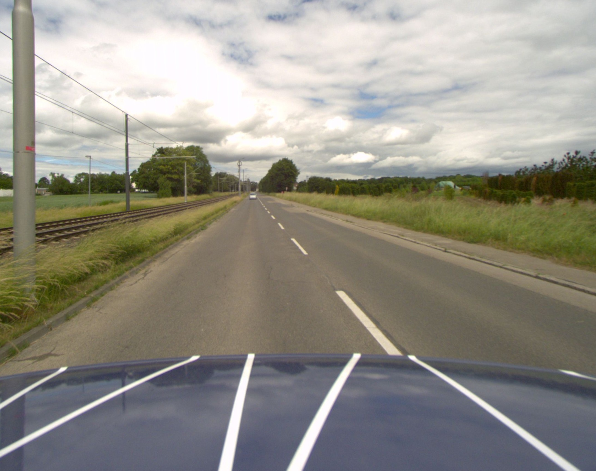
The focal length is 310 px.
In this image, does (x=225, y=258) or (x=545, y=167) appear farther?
(x=545, y=167)

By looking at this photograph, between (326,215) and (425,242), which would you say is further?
(326,215)

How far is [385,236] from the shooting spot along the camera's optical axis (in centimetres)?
1263

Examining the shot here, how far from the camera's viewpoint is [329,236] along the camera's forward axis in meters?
12.4

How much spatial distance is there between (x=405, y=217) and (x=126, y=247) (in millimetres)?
13019

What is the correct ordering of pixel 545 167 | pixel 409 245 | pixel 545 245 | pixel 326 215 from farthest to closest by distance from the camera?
pixel 545 167, pixel 326 215, pixel 409 245, pixel 545 245

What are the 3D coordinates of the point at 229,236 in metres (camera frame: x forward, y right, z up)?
(12.79, -2.92, -0.04)

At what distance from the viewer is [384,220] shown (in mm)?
17448

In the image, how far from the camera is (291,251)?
9059 millimetres

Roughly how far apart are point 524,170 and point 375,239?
6811cm

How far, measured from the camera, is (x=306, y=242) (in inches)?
429

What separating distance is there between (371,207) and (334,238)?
9195mm

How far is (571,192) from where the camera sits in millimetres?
29835

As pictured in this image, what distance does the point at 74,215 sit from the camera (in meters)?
23.0

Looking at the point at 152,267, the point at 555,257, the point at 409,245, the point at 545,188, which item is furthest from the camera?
the point at 545,188

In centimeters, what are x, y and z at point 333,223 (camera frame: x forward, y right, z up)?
(1791, 181, 71)

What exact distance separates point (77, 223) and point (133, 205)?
21610 mm

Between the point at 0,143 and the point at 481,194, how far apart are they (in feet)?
163

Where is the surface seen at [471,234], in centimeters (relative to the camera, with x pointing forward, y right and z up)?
(1073, 526, 8)

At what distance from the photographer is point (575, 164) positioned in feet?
127

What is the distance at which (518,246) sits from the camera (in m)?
9.07

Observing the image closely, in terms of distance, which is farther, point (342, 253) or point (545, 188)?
point (545, 188)

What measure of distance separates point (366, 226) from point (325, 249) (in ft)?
21.9
